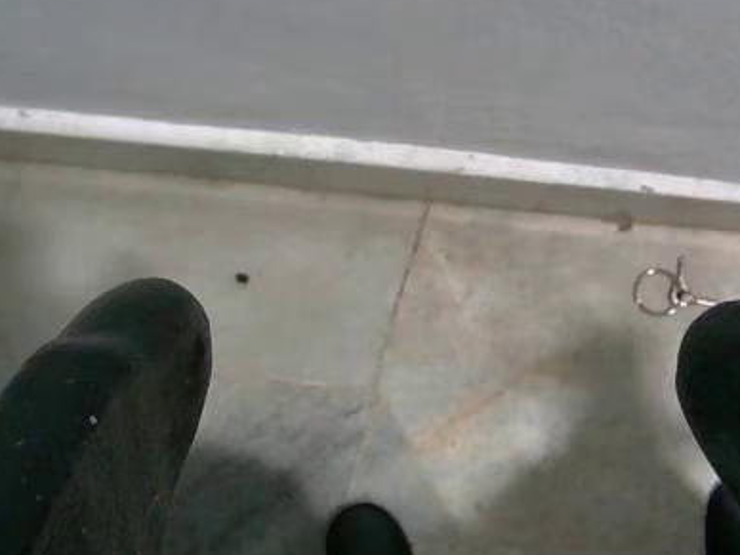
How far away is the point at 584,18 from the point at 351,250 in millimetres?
339

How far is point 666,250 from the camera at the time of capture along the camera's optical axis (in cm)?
68.3

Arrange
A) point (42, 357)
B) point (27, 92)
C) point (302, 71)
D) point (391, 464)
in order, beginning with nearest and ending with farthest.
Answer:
1. point (42, 357)
2. point (302, 71)
3. point (27, 92)
4. point (391, 464)

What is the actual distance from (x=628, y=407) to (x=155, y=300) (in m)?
0.630

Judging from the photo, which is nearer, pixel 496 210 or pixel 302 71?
pixel 302 71

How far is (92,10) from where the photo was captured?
439 mm

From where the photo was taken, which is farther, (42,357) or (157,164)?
(157,164)

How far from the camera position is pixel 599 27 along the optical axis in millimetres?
397

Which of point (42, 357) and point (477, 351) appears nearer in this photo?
point (42, 357)

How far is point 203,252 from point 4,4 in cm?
28.4

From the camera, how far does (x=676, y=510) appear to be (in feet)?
2.131

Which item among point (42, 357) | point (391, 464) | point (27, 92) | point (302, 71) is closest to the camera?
point (42, 357)

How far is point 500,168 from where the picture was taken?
0.609 meters

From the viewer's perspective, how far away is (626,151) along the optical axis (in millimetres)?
561

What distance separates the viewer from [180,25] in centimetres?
44.5

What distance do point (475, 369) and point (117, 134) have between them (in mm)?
354

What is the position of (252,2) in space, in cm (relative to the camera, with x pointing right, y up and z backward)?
(-6.2, 14.7, -41.2)

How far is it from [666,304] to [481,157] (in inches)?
8.78

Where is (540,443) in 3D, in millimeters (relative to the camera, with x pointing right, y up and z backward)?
(146, -142, -661)

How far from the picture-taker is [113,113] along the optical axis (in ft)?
1.962

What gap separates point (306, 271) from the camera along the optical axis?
68.4 centimetres

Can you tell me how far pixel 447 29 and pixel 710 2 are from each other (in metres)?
0.134

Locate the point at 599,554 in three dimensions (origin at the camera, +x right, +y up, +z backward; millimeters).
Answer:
(192, -231, -644)
